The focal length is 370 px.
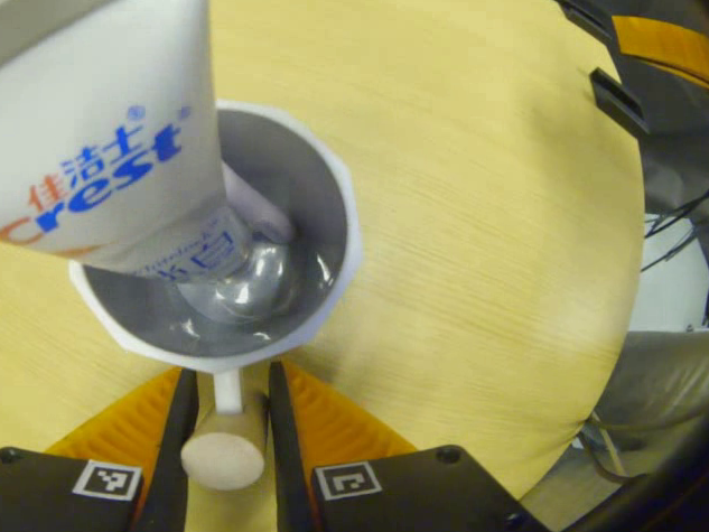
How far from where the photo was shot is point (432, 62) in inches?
8.89

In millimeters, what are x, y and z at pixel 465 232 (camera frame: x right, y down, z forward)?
(71, -21, 220)

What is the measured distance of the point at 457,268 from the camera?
218 millimetres

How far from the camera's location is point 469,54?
0.234 meters

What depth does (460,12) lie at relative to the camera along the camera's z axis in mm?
237

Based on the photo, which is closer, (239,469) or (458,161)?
(239,469)

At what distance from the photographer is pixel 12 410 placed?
149mm

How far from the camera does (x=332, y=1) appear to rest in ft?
0.698

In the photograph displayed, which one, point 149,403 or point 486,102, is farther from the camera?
point 486,102

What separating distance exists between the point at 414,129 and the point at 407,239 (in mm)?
81

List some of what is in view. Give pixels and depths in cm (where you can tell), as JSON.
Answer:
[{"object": "wooden desktop", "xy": [469, 185], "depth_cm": 22.3}, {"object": "white cup", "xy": [301, 185]}, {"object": "white toothpaste tube", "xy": [56, 129]}]

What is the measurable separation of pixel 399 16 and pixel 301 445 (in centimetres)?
31.4

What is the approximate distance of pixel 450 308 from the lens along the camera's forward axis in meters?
0.216

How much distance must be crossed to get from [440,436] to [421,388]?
0.048 metres

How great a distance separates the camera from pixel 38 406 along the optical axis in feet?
0.508

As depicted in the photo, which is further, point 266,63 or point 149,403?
point 266,63

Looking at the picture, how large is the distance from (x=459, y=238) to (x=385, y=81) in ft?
0.415

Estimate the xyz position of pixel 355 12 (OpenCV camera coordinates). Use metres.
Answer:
(0.020, -0.217, 0.216)
